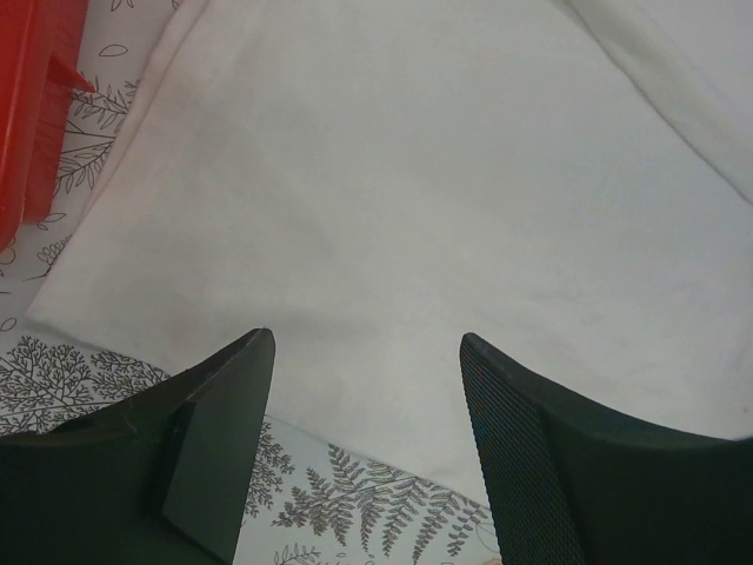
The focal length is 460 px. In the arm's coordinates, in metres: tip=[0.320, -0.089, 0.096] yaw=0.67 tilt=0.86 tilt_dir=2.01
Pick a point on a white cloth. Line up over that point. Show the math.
White cloth: pixel (372, 179)
Spot straight below the gripper: (323, 316)
Offset right in the image ≈ 0.024 m
Offset up in the image ≈ 0.067 m
Image right, in the arm's axes = (cos(yaw), sin(yaw)) = (cos(0.67), sin(0.67)) = (0.784, 0.621)
Image up, in the arm's axes = (-sin(yaw), cos(yaw)) = (-0.621, 0.784)
Move = offset right × image right + offset up × image up = 0.024 × (0.784, 0.621) + 0.067 × (-0.621, 0.784) = (-0.023, 0.067) m
Goal = tip + move = (0.320, -0.089) + (-0.023, 0.067) = (0.297, -0.022) m
Length of the move = √((-0.023)² + 0.067²) = 0.071 m
Lined up to begin with (within 0.02 m)? 0.071 ≥ 0.02, so no
